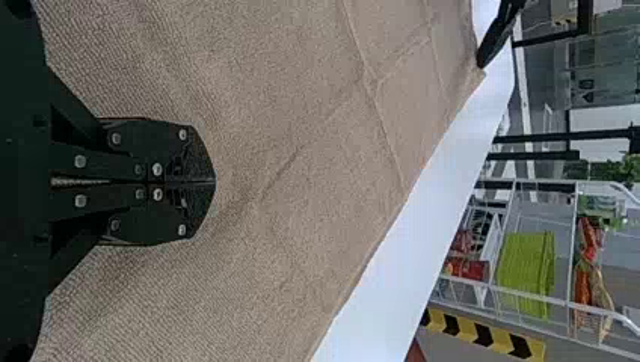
Is point <73, 323> farther from the camera than point <370, 219>, or is it the other way around? Answer in a sentence. Answer: Between point <73, 323> and point <370, 219>, the greater distance from the camera belongs to point <370, 219>.
So how far away from us is point <429, 91> in this picture (cm)? Answer in a sentence. Answer: From the viewpoint of this photo, point <429, 91> is 48.7 cm away.
depth of point <89, 285>
Use cm. Answer in a sentence. Answer: The estimated depth of point <89, 285> from the camera is 17.2 cm.
